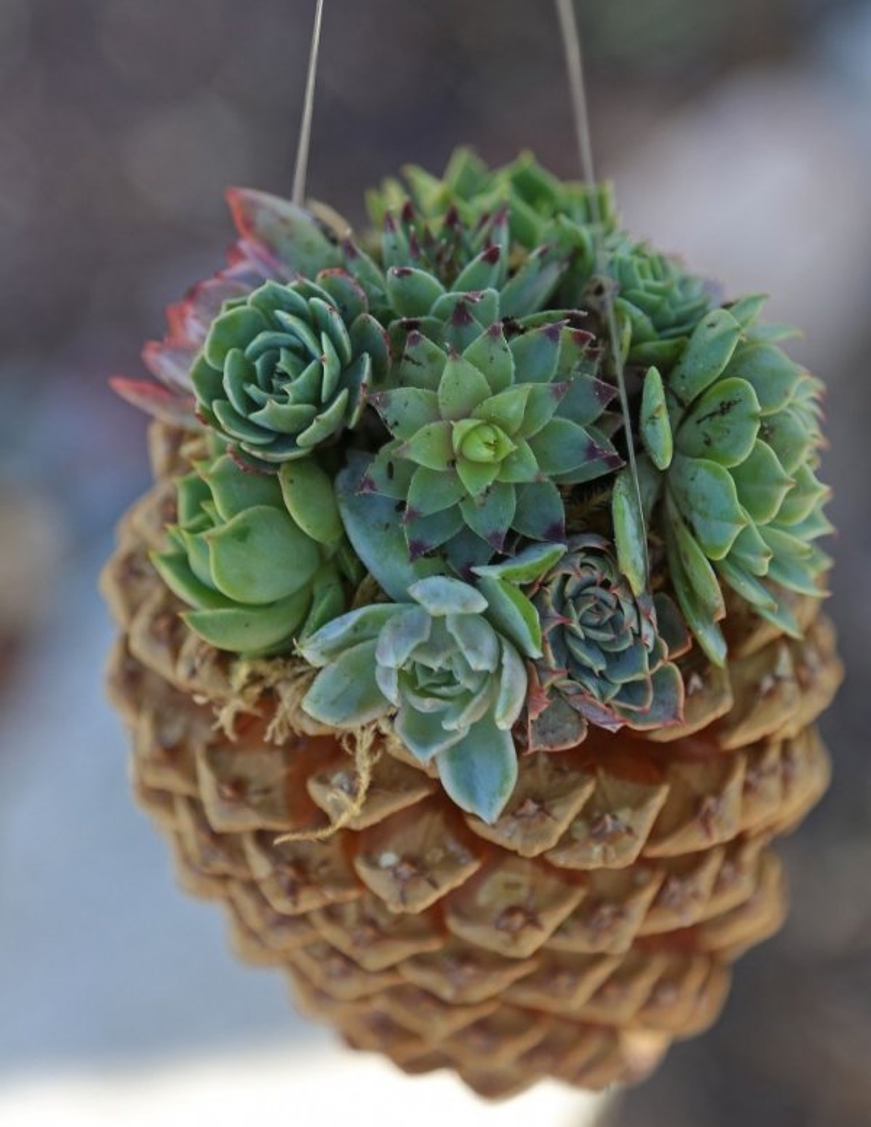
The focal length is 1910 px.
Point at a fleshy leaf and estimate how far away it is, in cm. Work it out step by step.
Location: (378, 534)
Opposite edges: (341, 470), (407, 599)
Size in pixels = sqrt((407 - 341)^2 + (599 - 470)^2) = 145 px
Actual size: about 2.4 cm
Depth = focal length * actual size / size in pixels = 1910 * 2.4 / 145 = 31.6 cm
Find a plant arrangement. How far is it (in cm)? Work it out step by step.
Location: (476, 621)
Opposite edges: (418, 171), (534, 1078)
Size in pixels = sqrt((534 - 418)^2 + (1078 - 171)^2) = 914 px
Actual size: about 15.4 cm
Depth = focal length * actual size / size in pixels = 1910 * 15.4 / 914 = 32.2 cm
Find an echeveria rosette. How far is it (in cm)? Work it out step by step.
Location: (736, 472)
Opposite edges: (722, 660), (728, 309)
Size in pixels = sqrt((728 - 722)^2 + (660 - 309)^2) = 351 px
Actual size: about 5.7 cm
Depth = focal length * actual size / size in pixels = 1910 * 5.7 / 351 = 31.0 cm
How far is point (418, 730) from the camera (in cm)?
30.4
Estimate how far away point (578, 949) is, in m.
0.334
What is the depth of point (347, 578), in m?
0.321
